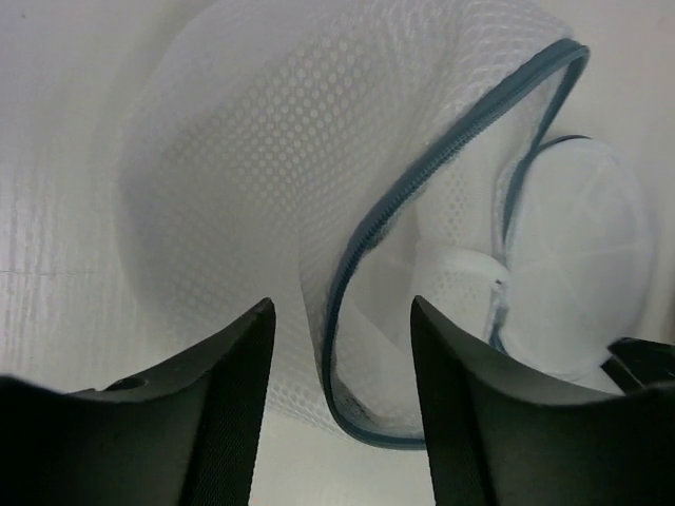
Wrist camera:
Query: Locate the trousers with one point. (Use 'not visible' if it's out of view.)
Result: not visible
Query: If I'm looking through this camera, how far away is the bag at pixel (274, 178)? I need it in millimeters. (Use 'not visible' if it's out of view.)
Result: Somewhere near 181 mm.
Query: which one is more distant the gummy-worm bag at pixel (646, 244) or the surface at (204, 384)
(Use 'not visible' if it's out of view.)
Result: not visible
